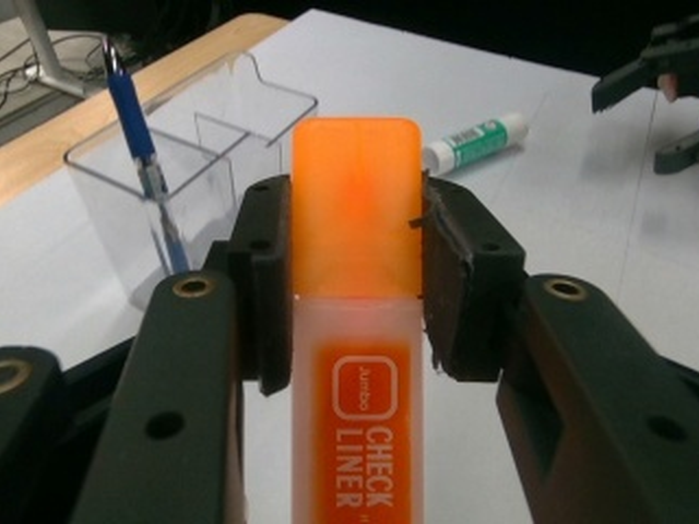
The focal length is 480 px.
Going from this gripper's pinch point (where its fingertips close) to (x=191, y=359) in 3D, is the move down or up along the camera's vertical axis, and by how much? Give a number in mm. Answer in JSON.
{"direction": "down", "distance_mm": 17}

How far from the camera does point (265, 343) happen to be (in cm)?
8.0

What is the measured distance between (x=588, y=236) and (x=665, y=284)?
5.3 cm

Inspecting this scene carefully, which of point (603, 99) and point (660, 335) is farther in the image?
point (603, 99)

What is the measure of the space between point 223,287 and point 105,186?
0.148m

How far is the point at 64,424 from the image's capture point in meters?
0.061

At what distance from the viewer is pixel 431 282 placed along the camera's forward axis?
92 millimetres

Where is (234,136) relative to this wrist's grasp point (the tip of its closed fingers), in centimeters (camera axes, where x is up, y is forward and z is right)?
(6.5, 15.2, -6.2)

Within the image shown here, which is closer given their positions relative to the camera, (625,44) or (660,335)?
(660,335)

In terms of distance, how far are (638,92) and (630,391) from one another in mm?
524

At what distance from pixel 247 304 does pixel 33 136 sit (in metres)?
0.446

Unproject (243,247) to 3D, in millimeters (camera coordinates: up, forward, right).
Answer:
(2, 77, -18)

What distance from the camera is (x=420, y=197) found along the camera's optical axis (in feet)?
0.321

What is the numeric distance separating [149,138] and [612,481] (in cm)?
22.6

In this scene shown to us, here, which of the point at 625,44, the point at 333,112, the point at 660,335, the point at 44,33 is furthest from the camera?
the point at 44,33

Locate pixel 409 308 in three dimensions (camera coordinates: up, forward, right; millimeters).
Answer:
(-9, 95, 12)

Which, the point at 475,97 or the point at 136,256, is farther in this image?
the point at 475,97

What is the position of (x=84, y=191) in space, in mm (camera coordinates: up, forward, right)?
(32, 204, -119)

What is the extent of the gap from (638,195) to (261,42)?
1.307 ft

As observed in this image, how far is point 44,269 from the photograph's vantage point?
28.4 cm

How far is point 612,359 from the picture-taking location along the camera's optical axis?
0.063 m

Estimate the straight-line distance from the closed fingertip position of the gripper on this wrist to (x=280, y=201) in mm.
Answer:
19

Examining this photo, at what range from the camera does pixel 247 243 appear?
0.259 feet

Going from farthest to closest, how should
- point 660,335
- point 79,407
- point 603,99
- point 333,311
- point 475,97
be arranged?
point 475,97, point 603,99, point 660,335, point 333,311, point 79,407

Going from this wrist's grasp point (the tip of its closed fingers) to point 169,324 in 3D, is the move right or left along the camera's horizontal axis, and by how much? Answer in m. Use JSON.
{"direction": "left", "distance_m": 0.023}

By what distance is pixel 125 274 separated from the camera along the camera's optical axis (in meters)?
0.248

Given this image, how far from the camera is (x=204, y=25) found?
1607 mm
